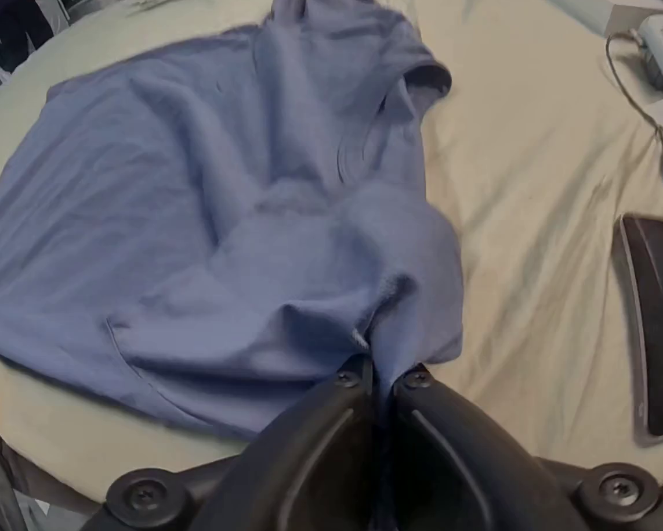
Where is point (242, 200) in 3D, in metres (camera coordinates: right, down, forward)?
(-0.068, -0.048, 0.242)

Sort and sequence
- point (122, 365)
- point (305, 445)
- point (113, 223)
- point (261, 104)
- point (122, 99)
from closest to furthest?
1. point (305, 445)
2. point (122, 365)
3. point (113, 223)
4. point (261, 104)
5. point (122, 99)

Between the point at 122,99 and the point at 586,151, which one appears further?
the point at 122,99

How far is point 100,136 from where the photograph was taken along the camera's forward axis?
32.6cm

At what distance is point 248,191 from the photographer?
0.25 meters

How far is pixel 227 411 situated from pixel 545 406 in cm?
17.3

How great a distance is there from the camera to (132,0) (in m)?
0.70

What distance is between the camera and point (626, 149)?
8.15 inches

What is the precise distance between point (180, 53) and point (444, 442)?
0.53m

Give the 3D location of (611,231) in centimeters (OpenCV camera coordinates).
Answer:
(19.9, -1.8, 17.9)

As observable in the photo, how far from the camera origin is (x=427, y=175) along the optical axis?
228 millimetres

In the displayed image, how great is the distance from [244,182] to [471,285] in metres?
0.18

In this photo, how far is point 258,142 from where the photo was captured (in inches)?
10.69

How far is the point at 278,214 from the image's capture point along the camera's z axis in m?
0.23

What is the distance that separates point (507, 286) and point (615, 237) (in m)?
0.10

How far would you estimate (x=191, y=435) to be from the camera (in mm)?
174

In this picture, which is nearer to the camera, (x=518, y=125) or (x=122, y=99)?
(x=518, y=125)

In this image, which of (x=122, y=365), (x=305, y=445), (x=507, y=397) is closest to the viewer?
(x=305, y=445)

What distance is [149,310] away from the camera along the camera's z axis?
0.661 ft

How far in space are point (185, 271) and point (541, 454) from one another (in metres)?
0.25

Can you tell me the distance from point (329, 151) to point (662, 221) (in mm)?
283

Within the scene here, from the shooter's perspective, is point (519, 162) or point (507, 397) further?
point (519, 162)

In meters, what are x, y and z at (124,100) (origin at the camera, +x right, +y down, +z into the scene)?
(-0.286, -0.204, 0.353)
